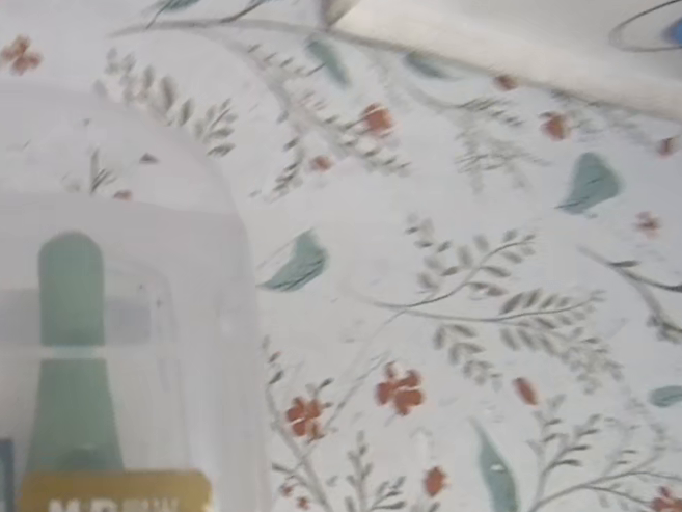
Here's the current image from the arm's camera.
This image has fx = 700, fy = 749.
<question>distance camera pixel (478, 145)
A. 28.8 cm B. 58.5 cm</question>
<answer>A. 28.8 cm</answer>
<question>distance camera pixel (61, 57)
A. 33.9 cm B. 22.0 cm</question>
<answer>B. 22.0 cm</answer>
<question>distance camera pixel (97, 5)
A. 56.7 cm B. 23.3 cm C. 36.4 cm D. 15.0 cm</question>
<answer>B. 23.3 cm</answer>
